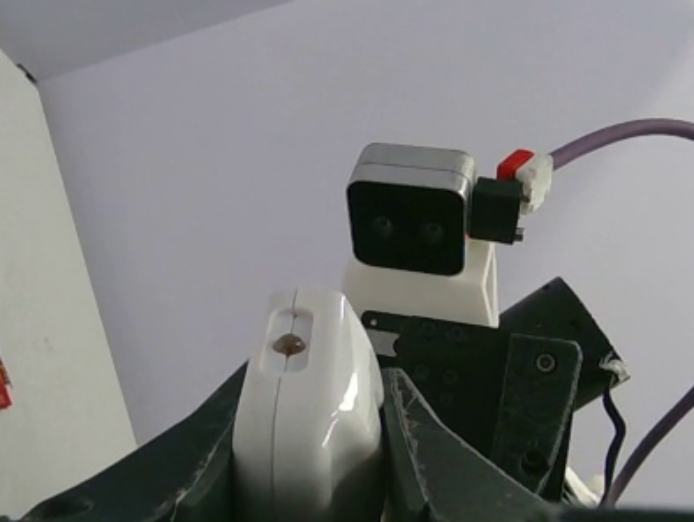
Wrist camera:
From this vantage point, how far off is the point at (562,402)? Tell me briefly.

Roughly 0.215m.

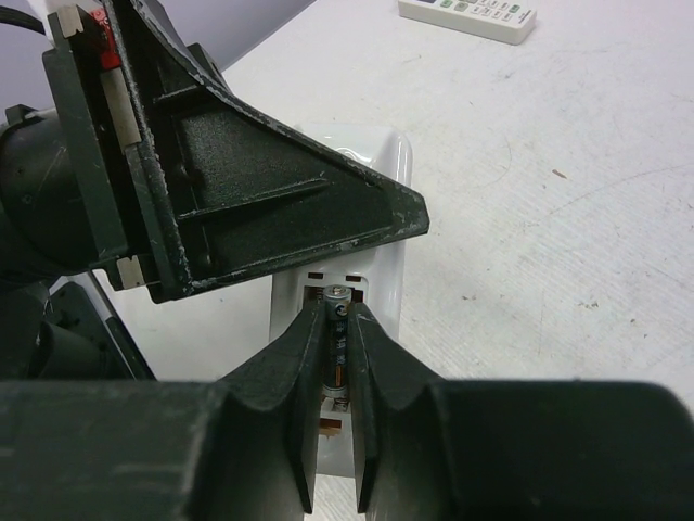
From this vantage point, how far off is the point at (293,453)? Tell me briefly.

Roughly 0.061m.

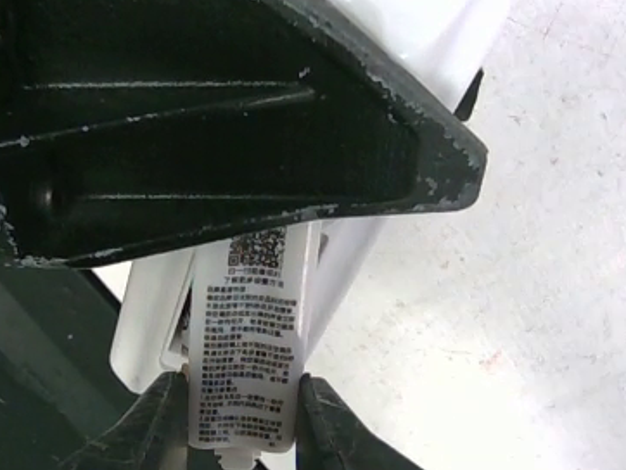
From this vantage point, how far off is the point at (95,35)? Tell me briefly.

Roughly 0.099m.

